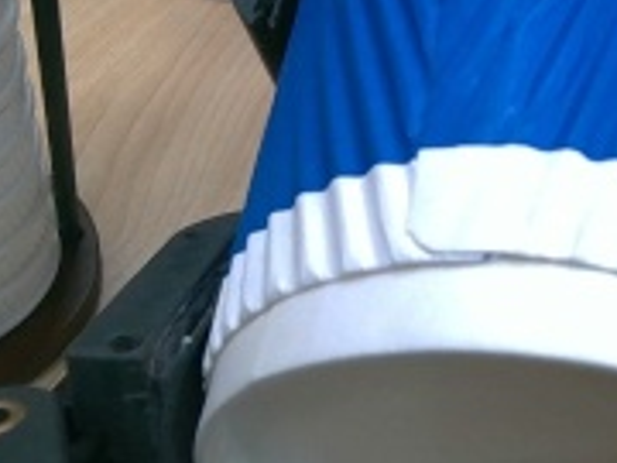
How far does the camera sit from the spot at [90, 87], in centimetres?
33.9 centimetres
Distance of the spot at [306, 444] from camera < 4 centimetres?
no
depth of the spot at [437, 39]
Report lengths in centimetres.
6.7 centimetres
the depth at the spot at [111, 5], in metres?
0.385 metres
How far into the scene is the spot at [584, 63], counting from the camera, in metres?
0.062 metres
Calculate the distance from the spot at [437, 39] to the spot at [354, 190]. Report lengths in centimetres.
1.7 centimetres
